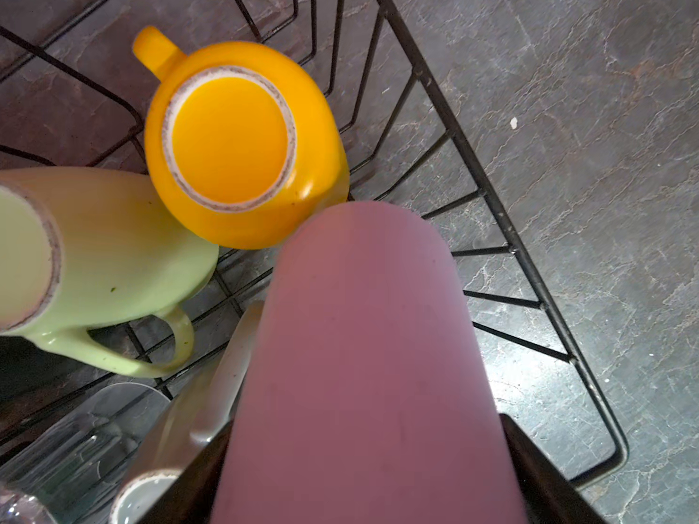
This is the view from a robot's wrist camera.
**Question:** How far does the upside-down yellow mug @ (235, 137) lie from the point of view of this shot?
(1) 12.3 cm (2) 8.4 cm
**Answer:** 1

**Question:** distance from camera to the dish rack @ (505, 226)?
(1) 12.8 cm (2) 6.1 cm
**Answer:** 1

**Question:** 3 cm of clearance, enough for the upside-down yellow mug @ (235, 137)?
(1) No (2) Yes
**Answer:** 1

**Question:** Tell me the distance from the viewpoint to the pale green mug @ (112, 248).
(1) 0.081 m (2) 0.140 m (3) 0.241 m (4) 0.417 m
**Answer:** 2

